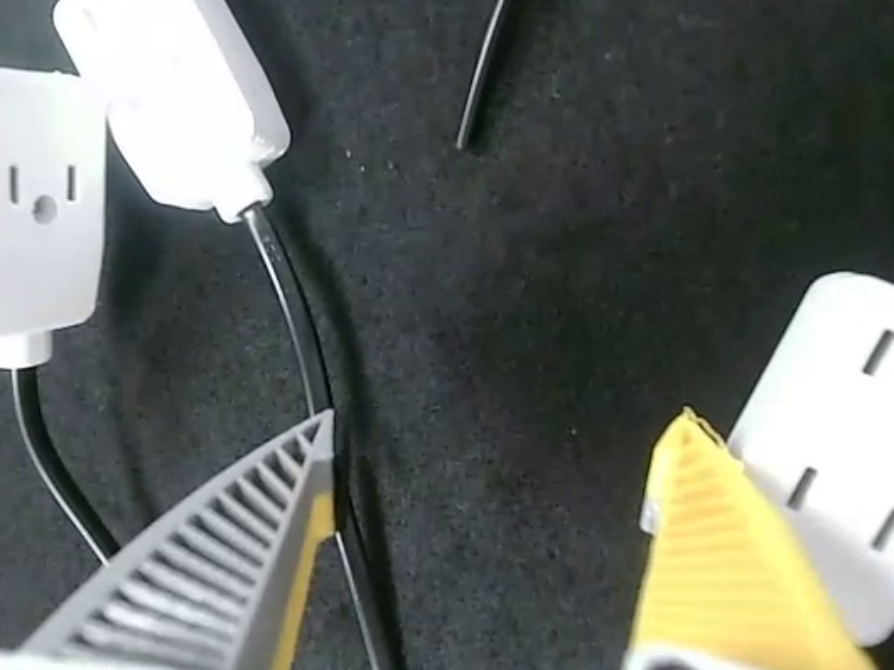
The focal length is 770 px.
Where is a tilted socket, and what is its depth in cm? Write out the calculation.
Location: (171, 63)
Edges: (110, 116), (246, 41)
Size in pixels = √((246 − 110)² + (116 − 41)²) = 155 px
Physical size ≈ 3.1 cm
Distance = focal length × physical size / size in pixels = 770 × 3.1 / 155 = 15.4 cm
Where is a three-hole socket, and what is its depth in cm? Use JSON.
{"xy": [7, 208], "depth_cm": 15.0}
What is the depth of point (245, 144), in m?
0.145
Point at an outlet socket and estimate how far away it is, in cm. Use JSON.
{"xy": [854, 429], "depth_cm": 10.5}
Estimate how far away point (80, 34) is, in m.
0.152
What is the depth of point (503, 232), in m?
0.143
